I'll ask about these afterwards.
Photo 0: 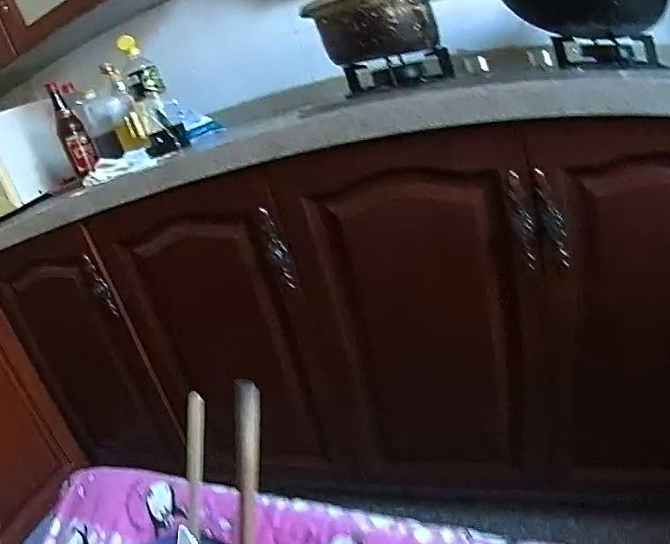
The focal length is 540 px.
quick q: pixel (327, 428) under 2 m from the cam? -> Yes.
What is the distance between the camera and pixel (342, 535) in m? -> 0.352 m.
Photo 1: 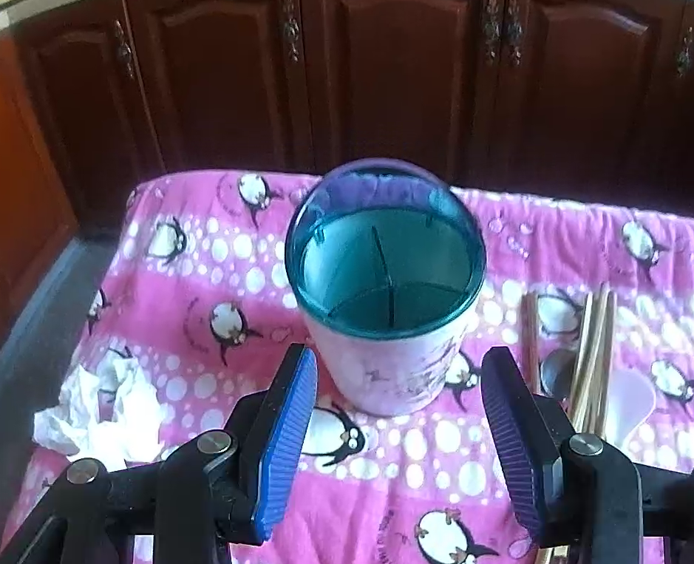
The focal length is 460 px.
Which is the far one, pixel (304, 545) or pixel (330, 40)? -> Pixel (330, 40).
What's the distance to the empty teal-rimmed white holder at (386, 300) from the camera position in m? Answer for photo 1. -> 0.284 m.
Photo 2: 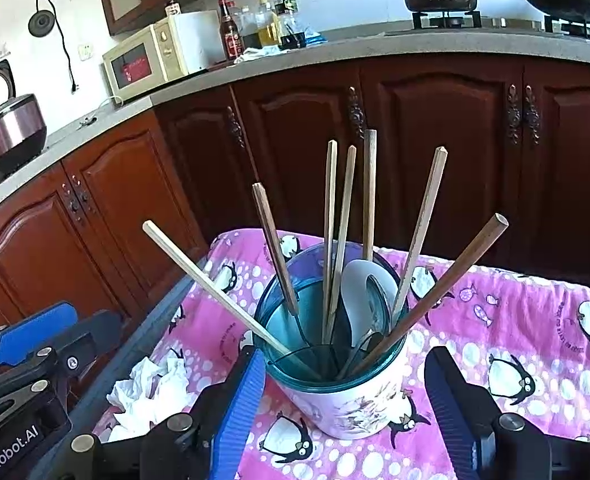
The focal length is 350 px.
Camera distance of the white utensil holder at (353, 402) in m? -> 0.223 m.
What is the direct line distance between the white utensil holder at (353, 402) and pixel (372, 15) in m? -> 1.390 m.
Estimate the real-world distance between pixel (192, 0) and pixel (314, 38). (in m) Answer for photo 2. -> 0.783 m.
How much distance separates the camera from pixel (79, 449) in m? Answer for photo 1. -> 0.264 m.
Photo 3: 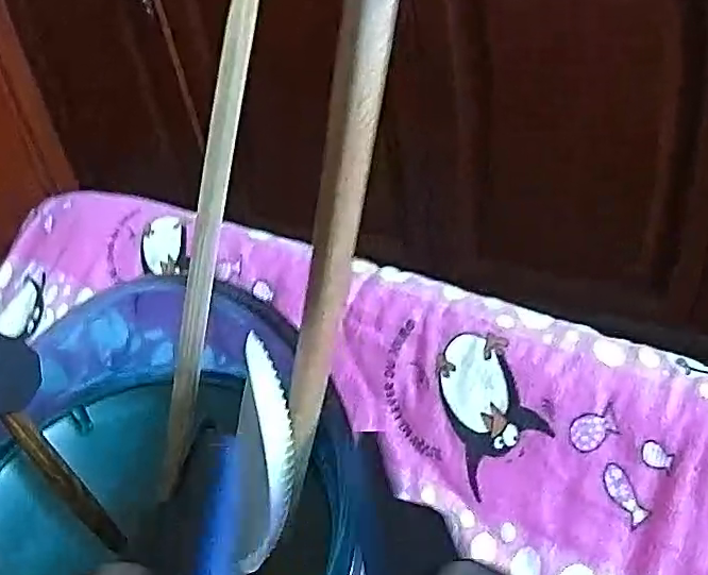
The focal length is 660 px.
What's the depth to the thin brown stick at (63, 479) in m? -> 0.167 m.
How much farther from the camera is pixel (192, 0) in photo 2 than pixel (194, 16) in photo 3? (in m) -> 0.472 m.
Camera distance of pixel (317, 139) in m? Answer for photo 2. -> 0.971 m.
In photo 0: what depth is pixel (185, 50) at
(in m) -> 1.369 m.
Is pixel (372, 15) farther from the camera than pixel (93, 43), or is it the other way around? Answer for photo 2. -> Pixel (93, 43).
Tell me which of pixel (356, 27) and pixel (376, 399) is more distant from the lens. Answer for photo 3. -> Pixel (376, 399).
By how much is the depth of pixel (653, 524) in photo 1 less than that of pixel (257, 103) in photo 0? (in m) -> 1.311 m.
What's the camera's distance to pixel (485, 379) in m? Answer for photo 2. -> 0.285 m.
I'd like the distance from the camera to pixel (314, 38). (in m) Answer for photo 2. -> 1.101 m.
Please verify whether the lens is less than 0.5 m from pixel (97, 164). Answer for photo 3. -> No.
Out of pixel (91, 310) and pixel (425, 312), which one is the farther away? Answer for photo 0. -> Pixel (91, 310).
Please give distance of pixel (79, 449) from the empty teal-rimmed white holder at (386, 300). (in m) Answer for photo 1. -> 0.240 m.
